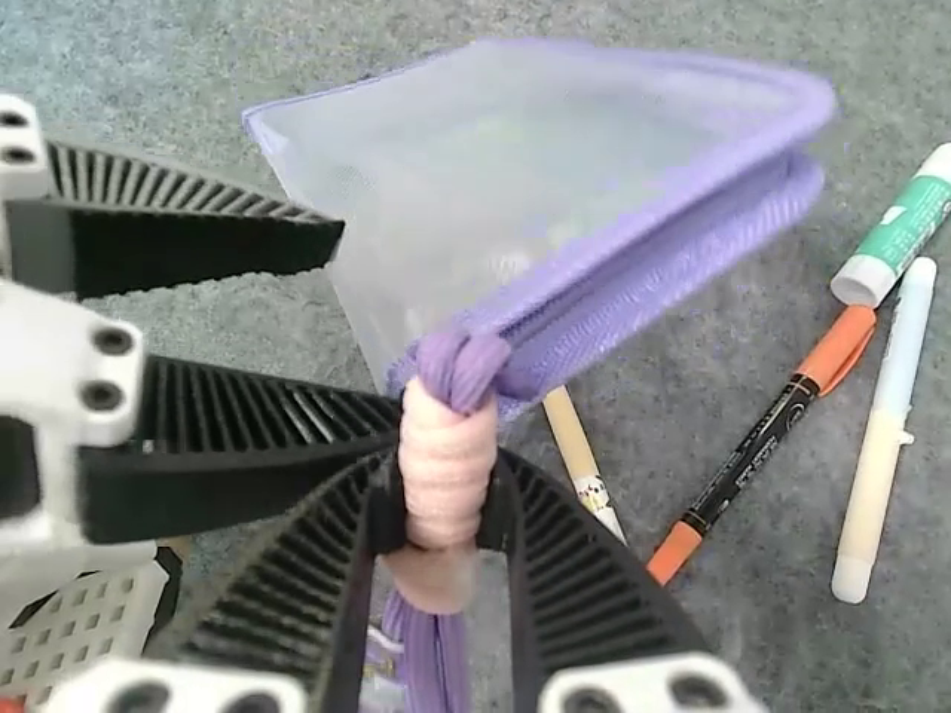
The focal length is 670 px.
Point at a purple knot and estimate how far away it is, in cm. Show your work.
Pixel: (462, 370)
Edge pixels: (416, 350), (494, 380)
Size in pixels = √((494 - 416)² + (380 - 350)²) = 84 px
Actual size ≈ 1.4 cm
Distance = focal length · actual size / size in pixels = 670 · 1.4 / 84 = 11.2 cm
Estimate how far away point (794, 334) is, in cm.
27.9
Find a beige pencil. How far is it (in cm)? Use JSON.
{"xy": [583, 462], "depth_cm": 25.7}
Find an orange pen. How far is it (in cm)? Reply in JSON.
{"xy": [766, 447], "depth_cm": 25.7}
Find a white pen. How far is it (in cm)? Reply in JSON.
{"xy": [884, 431], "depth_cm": 25.6}
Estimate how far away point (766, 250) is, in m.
0.29
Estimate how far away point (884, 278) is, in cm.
26.8
